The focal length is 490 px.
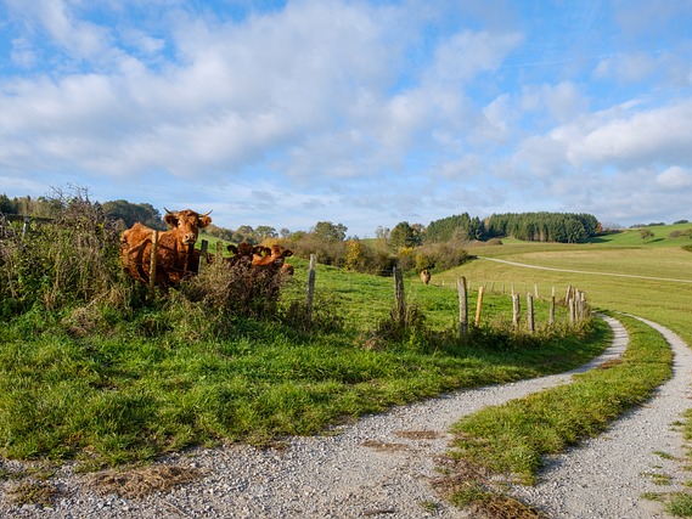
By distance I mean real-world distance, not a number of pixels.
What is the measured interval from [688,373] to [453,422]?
34.7ft

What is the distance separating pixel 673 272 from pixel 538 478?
3087 inches

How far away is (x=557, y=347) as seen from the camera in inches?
647

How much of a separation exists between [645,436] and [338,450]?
456cm

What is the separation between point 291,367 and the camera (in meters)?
8.34

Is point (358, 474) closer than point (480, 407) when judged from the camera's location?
Yes

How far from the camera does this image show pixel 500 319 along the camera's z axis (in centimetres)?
1499

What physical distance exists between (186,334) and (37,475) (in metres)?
4.99

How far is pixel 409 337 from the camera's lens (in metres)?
11.7

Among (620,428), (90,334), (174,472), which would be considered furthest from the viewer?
(90,334)

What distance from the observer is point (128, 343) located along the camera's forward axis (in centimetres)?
859

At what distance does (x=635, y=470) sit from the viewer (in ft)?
17.8

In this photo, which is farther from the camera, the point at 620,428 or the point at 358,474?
the point at 620,428

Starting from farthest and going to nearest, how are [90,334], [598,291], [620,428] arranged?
[598,291], [90,334], [620,428]

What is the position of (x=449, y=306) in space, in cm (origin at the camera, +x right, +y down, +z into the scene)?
(510, 235, 2403)

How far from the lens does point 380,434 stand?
613cm

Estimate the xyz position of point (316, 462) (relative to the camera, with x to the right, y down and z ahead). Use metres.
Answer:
(-0.30, 2.12, 5.08)

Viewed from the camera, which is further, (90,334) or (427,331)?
(427,331)

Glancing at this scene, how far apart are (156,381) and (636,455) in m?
6.42

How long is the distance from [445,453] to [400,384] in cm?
282

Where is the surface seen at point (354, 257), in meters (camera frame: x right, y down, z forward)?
(1.10, -0.30, 63.46)

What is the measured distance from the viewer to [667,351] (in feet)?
59.3

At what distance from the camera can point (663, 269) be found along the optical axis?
73.5 m
